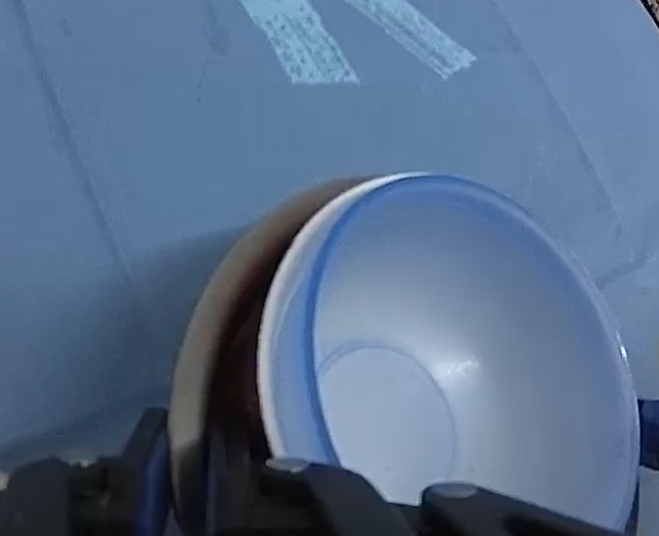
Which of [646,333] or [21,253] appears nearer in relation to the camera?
[21,253]

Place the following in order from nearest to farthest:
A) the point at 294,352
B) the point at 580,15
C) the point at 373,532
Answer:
1. the point at 373,532
2. the point at 294,352
3. the point at 580,15

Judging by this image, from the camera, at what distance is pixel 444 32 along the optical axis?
0.35 meters

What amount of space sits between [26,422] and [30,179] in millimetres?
73

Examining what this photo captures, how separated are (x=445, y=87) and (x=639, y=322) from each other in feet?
0.47

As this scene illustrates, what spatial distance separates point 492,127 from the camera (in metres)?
0.34

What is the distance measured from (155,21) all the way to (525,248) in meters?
0.16

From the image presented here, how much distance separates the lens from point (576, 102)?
0.39m

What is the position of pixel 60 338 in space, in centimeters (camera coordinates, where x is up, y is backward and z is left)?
(-2.0, -19.8, 7.3)

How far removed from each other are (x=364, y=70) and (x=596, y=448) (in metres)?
0.18

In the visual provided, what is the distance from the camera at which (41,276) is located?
0.20m

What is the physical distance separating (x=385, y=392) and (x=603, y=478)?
0.204 feet

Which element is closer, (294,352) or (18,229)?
(294,352)

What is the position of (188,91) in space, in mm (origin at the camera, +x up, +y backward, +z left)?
(61, -256, 48)

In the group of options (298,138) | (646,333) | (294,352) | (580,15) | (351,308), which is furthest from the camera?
(580,15)

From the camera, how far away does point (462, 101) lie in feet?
1.10

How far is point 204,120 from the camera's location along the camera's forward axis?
254mm

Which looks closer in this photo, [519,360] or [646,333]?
[519,360]

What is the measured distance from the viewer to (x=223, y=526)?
0.10 metres

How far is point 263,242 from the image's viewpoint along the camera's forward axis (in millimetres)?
165

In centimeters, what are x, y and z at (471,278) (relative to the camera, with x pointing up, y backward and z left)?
(-0.3, -19.5, -3.7)

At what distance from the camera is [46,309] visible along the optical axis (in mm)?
199

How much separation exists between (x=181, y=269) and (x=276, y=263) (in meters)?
0.07
